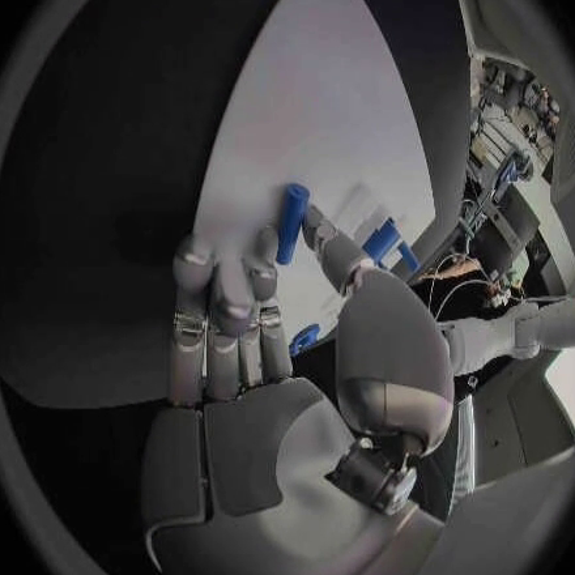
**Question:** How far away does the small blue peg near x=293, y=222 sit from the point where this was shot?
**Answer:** 11.6 cm

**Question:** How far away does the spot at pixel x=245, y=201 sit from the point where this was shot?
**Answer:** 10.1 cm

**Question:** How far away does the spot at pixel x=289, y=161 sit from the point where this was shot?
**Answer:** 9.3 cm

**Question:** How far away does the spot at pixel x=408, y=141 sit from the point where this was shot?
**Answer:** 11.3 cm

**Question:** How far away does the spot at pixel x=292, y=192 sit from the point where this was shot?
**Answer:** 10.2 cm

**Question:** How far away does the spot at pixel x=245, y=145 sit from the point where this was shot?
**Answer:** 7.7 cm

